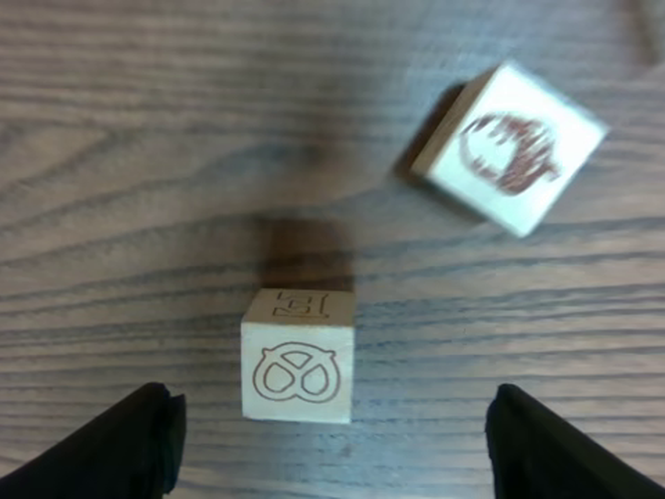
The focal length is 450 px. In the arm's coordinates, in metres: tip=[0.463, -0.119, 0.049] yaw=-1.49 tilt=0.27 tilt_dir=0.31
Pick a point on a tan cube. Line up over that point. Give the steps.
Tan cube: at (298, 323)
Spot straight below the gripper: (322, 360)
Offset right in the image ~ -0.007 m
Offset up in the image ~ 0.010 m
Image right, in the arm's axes = (cos(yaw), sin(yaw)) = (cos(-1.49), sin(-1.49)) = (0.081, -0.997)
Image up, in the arm's axes = (-sin(yaw), cos(yaw)) = (0.997, 0.081)
Move = offset right * image right + offset up * image up = -0.007 * (0.081, -0.997) + 0.010 * (0.997, 0.081) = (0.009, 0.008) m
New position = tip + move = (0.463, -0.119) + (0.009, 0.008) = (0.472, -0.111) m
Length of the move = sqrt(0.009**2 + 0.008**2) = 0.012 m
Lined up before moving (within 0.02 m)? 0.012 < 0.02, so yes
